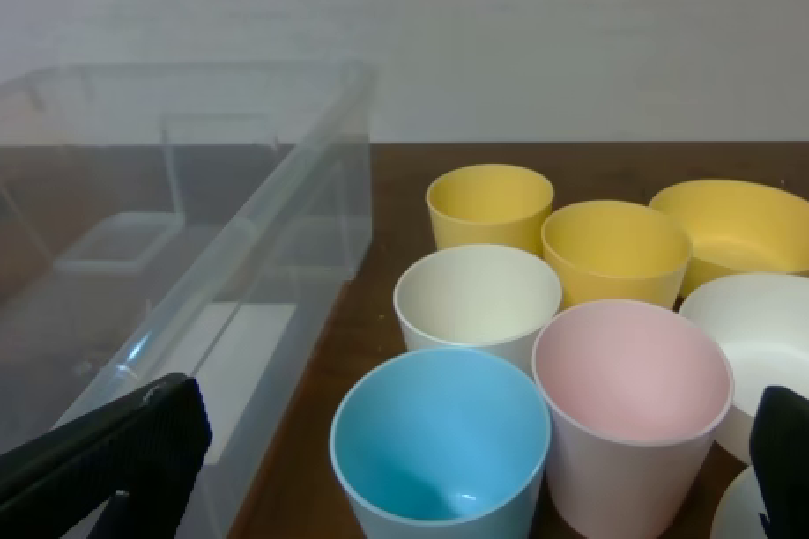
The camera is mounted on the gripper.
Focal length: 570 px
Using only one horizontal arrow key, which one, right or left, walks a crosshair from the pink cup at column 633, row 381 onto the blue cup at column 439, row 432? Left
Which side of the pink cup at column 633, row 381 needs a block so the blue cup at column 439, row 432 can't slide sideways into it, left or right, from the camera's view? Left
